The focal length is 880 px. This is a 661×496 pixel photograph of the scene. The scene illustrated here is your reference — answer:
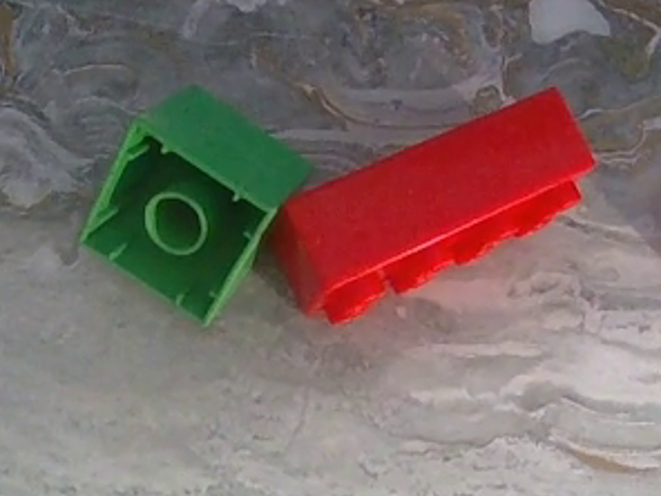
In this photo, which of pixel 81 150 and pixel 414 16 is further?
pixel 414 16

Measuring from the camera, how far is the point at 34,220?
193mm

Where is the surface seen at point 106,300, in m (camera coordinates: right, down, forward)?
(-0.048, 0.012, 0.191)

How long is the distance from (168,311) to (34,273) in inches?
1.14

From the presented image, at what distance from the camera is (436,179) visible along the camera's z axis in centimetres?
17.4

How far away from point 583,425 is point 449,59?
94mm

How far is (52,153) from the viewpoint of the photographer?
19.7 cm

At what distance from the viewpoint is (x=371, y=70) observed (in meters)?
0.213

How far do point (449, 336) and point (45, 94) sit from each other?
4.11 inches

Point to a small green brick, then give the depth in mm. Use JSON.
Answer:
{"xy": [181, 204], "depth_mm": 184}

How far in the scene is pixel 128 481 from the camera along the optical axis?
18.2 cm

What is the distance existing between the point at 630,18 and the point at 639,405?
0.328 feet

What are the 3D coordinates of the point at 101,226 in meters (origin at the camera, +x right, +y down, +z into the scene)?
(-0.047, -0.004, 0.184)

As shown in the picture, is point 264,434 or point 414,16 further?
point 414,16

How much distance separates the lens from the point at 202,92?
7.52 inches

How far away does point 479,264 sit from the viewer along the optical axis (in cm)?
20.5

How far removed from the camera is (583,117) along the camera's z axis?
8.63 inches

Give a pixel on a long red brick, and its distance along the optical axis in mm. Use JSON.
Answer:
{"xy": [436, 204], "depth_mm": 173}

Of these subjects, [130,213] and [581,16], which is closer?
[130,213]
